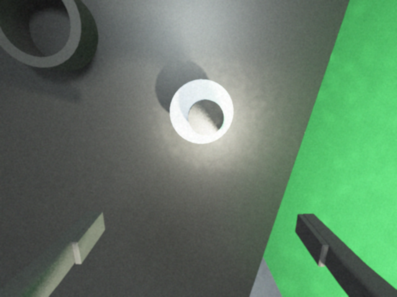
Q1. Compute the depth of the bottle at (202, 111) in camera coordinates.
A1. Roughly 6.5 in.

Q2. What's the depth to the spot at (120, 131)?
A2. It's roughly 12.2 in from the lens.

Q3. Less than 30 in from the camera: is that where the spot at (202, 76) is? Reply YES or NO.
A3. YES.

